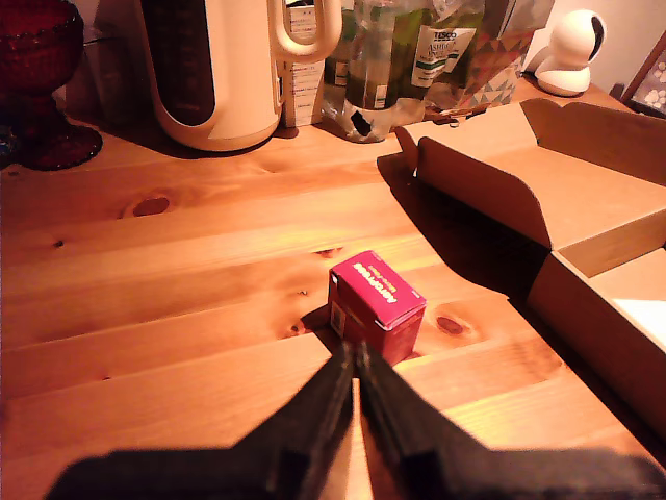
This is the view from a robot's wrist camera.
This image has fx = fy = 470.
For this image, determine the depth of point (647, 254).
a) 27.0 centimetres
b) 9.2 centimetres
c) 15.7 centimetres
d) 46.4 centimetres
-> d)
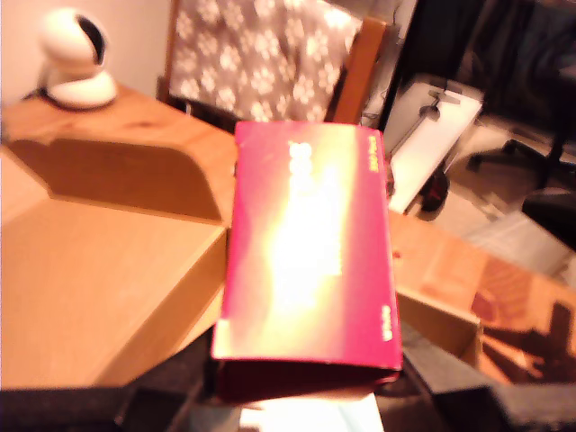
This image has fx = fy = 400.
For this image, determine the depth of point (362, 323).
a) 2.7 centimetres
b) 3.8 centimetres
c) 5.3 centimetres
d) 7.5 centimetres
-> d)
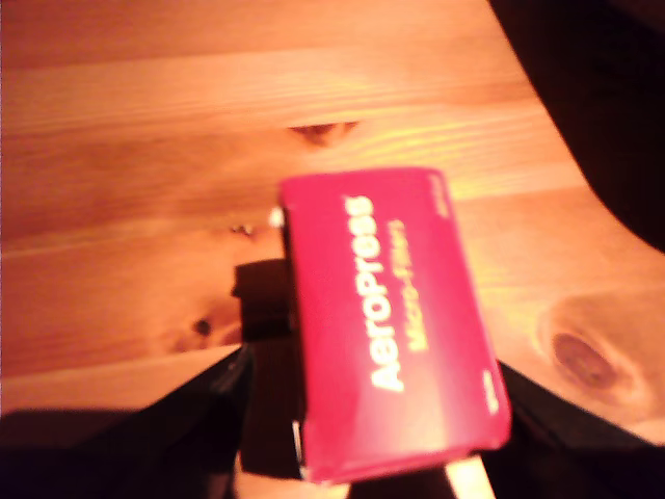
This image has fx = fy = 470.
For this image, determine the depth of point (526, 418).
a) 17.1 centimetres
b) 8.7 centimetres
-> b)
